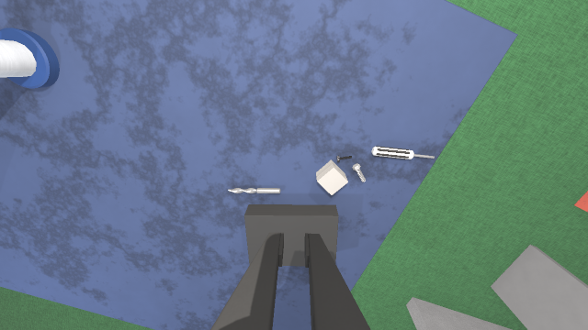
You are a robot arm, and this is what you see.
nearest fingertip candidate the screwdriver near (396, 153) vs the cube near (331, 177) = the cube
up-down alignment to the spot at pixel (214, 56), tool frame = up by 9.1 cm
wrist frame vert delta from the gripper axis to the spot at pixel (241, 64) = up by 7.8 cm
